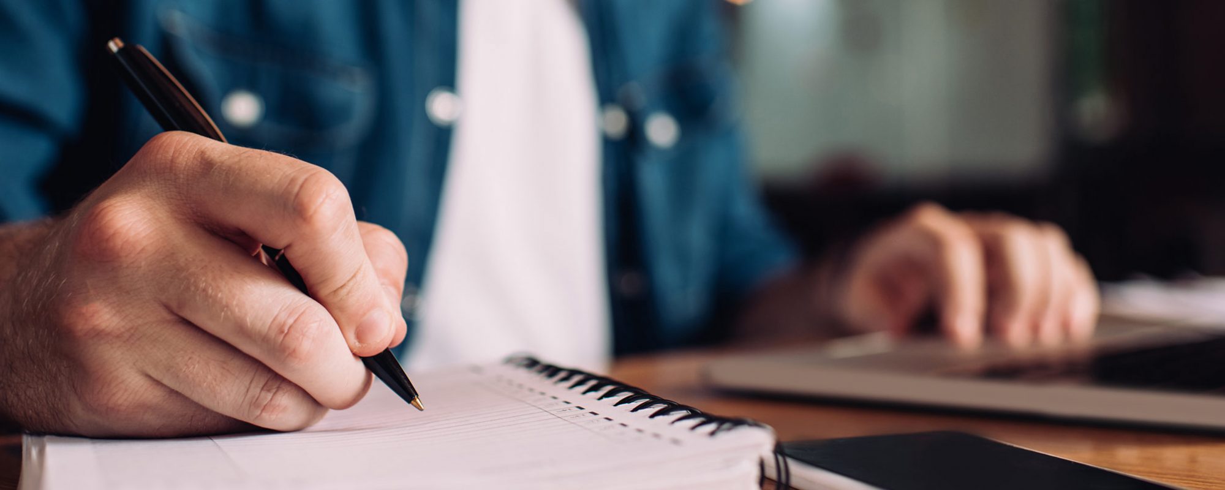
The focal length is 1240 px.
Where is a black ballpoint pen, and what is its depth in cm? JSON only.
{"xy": [198, 122], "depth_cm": 34.0}
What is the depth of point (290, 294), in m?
0.304
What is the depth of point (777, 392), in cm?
46.8
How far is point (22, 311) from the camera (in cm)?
31.7
